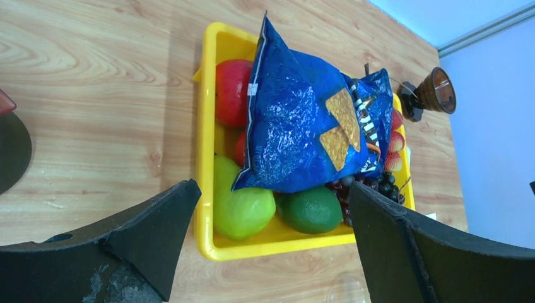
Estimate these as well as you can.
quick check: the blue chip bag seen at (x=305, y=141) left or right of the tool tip Right, that's it.
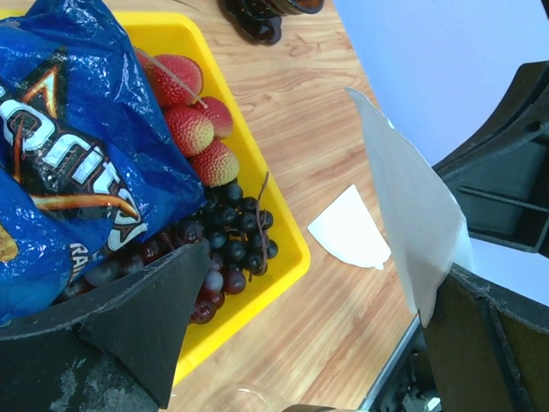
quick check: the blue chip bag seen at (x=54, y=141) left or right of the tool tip Left, that's it.
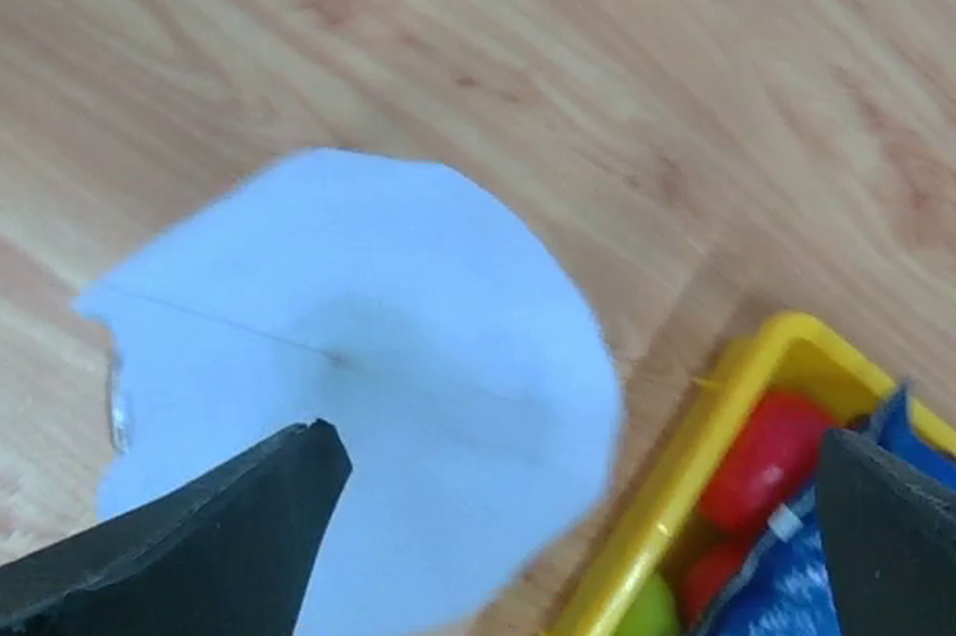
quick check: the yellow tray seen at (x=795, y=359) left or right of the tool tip Right, that's it.
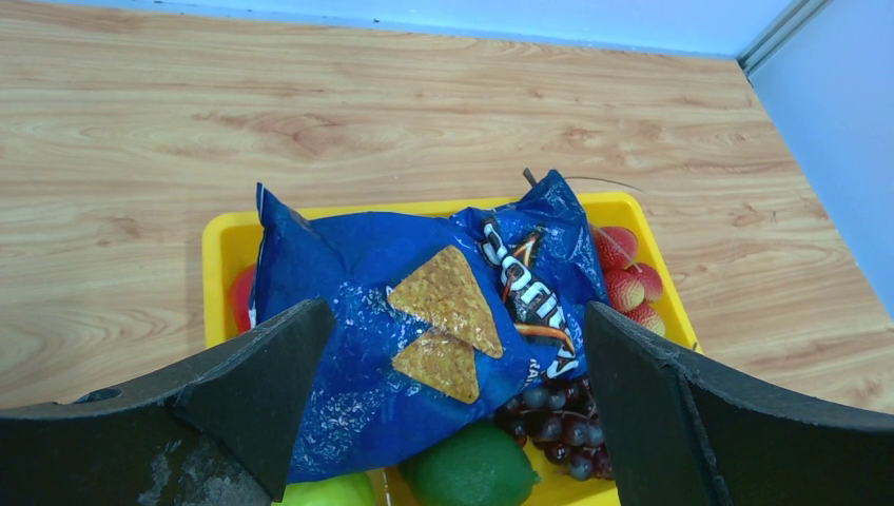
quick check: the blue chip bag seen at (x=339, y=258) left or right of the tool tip Left, that's it.
